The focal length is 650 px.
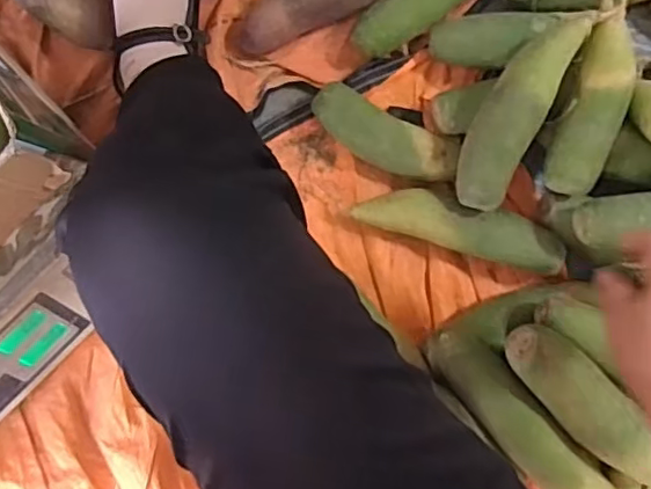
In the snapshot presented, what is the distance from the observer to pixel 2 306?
1.966ft

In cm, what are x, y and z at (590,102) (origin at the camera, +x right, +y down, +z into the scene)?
(25.0, -14.2, 65.3)

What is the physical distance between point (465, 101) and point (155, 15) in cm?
32.3

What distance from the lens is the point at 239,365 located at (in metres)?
0.311

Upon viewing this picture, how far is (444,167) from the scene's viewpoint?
0.696 metres

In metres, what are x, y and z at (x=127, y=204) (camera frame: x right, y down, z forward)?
(-0.086, -0.018, 0.274)

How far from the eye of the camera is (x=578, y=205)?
0.678 metres

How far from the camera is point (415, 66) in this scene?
0.721m

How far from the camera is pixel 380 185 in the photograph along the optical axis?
2.384 feet

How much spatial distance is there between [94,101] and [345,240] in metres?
0.318

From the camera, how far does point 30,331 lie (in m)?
0.644

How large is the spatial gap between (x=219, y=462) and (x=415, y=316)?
17.02 inches

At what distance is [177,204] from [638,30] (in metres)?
0.661

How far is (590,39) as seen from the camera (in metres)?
0.658

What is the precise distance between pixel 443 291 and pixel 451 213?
0.320 ft

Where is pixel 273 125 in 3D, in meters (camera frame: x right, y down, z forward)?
(-0.060, -0.135, 0.713)

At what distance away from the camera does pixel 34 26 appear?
26.56 inches

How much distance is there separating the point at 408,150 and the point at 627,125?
0.708 ft
